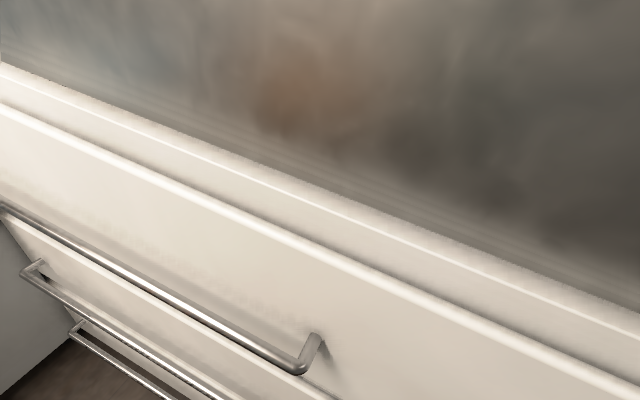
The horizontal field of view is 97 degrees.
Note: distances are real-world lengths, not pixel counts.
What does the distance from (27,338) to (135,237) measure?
2.959 feet

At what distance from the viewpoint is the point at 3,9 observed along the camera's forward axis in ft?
1.281

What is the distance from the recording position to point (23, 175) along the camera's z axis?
0.542 m

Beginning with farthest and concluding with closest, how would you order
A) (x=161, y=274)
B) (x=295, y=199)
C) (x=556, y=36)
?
(x=161, y=274), (x=295, y=199), (x=556, y=36)

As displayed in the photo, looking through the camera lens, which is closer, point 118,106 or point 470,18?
point 470,18

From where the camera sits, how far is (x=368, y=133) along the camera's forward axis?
10.77 inches

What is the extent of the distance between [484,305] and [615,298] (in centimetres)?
10.9

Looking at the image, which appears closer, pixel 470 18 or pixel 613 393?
pixel 470 18

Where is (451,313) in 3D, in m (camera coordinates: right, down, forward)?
(0.134, 0.116, 0.291)

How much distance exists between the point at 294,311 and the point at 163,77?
1.133ft

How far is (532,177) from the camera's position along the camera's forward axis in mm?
236

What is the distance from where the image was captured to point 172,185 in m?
0.373

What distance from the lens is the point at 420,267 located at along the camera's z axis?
29.6 centimetres

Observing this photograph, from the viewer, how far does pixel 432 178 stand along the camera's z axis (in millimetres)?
272

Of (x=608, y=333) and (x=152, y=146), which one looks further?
(x=152, y=146)

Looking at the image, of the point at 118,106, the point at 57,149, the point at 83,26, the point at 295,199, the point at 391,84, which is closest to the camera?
the point at 391,84

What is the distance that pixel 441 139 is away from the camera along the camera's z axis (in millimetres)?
250

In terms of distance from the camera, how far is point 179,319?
0.619m

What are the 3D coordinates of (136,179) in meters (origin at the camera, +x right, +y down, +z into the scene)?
(-0.250, -0.028, 0.389)

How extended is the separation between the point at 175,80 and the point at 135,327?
2.494 ft

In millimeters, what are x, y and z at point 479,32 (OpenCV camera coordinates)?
(112, -118, 201)

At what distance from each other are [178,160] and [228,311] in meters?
0.277

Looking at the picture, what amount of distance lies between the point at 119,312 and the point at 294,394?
54.3 centimetres
